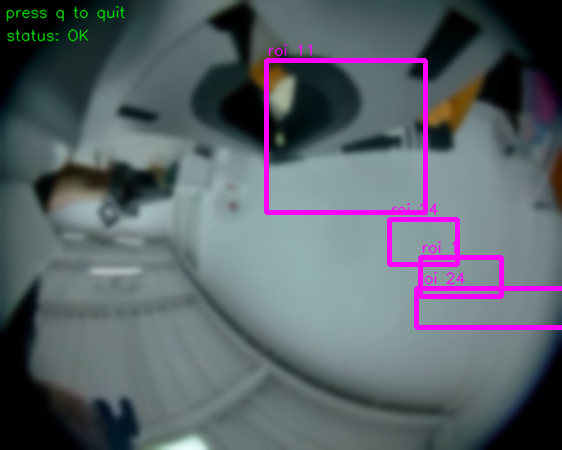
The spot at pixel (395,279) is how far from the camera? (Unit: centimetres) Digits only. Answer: 65.3
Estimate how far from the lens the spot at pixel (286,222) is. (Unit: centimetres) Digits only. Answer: 116.5
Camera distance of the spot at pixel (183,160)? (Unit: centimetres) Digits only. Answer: 205.3
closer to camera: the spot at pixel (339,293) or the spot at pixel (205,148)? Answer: spot at pixel (339,293)
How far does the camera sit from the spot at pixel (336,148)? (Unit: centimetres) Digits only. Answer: 86.8
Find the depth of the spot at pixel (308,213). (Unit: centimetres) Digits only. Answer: 104.6
